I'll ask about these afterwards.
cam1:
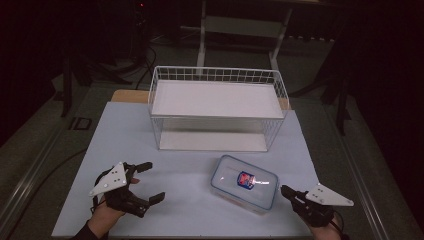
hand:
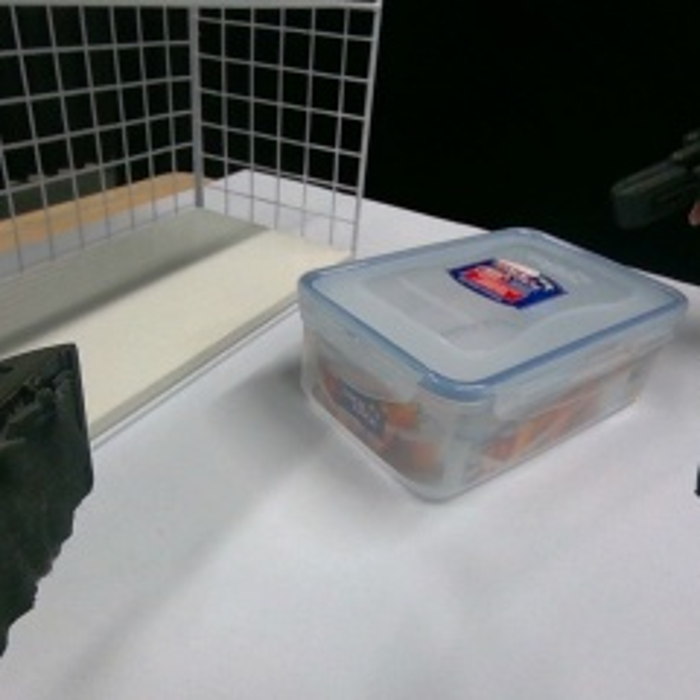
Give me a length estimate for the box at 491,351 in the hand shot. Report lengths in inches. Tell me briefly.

At full length, the box at 491,351 in the hand shot measures close to 7.8 inches.

